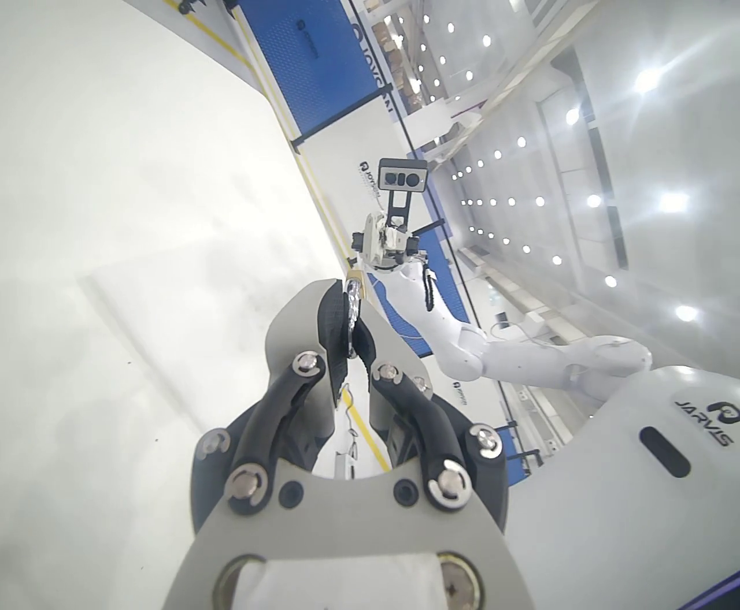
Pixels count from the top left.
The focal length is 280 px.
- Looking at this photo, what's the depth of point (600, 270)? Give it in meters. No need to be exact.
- 5.13 metres.
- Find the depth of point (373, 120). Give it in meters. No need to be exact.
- 2.64 metres.
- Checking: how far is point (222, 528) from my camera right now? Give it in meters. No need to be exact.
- 0.06 metres.
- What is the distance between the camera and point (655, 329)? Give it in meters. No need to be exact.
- 4.26 metres.
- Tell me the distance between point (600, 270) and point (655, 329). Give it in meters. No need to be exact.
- 1.40 metres.
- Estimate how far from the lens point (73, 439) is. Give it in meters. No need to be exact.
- 0.15 metres.
